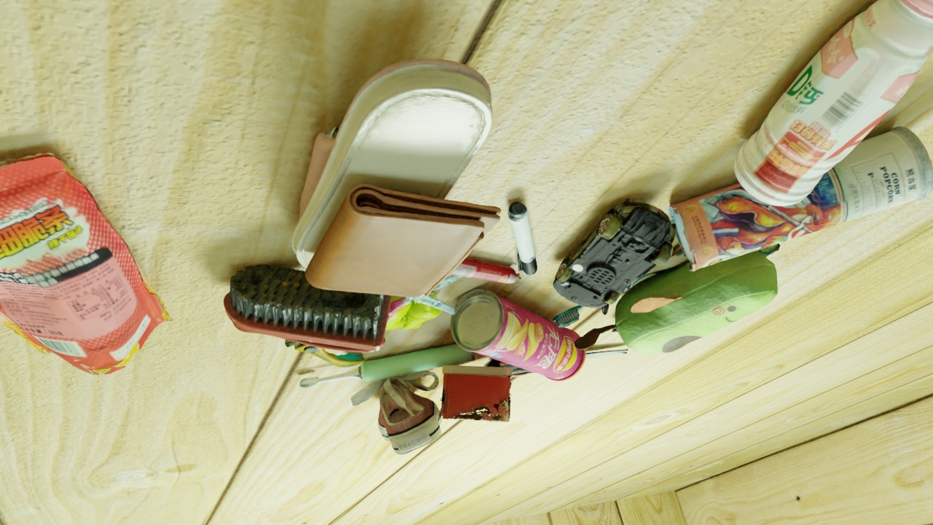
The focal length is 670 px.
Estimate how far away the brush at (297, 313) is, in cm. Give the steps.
Edges: (227, 295), (385, 329)
Physical size across the line of sight ≈ 14.6 cm
Size in the image = √((385 - 227)² + (329 - 295)²) = 162 px
Depth = focal length × physical size / size in the image = 670 × 14.6 / 162 = 60.4 cm
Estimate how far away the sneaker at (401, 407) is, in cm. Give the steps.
Edges: (353, 405), (436, 406)
Physical size across the line of sight ≈ 11.3 cm
Size in the image = √((436 - 353)² + (406 - 405)²) = 83 px
Depth = focal length × physical size / size in the image = 670 × 11.3 / 83 = 91.2 cm
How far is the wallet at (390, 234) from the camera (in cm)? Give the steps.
Edges: (307, 279), (498, 209)
Physical size across the line of sight ≈ 14.5 cm
Size in the image = √((498 - 307)² + (279 - 209)²) = 203 px
Depth = focal length × physical size / size in the image = 670 × 14.5 / 203 = 47.9 cm
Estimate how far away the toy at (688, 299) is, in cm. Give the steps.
Edges: (576, 346), (778, 249)
Physical size across the line of sight ≈ 26.5 cm
Size in the image = √((778 - 576)² + (346 - 249)²) = 224 px
Depth = focal length × physical size / size in the image = 670 × 26.5 / 224 = 79.3 cm
